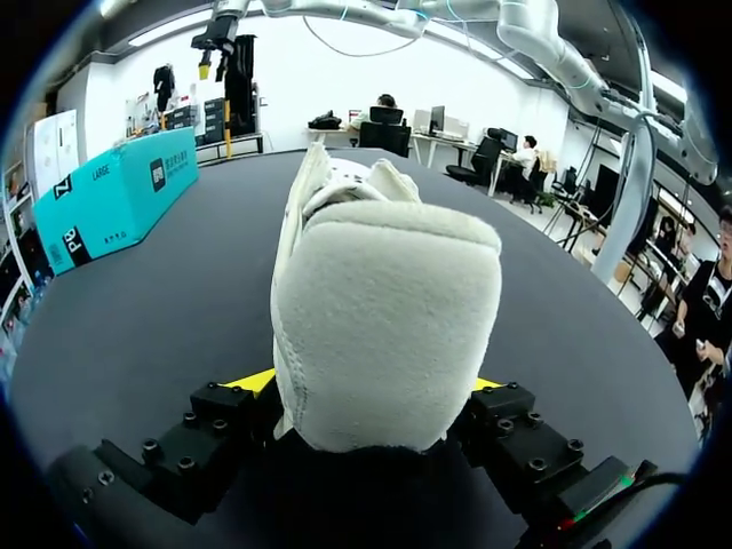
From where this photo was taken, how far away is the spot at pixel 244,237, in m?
The spot at pixel 244,237 sits about 0.261 m away.
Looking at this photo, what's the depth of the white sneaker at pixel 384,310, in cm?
5.4 cm.
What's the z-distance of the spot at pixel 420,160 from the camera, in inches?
I'd estimate 117.3 in.
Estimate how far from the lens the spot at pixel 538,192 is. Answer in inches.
I'd estimate 121.6 in.
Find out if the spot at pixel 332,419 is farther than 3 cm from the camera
Yes.
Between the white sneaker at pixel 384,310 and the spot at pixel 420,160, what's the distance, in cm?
It comes to 344.9 cm.
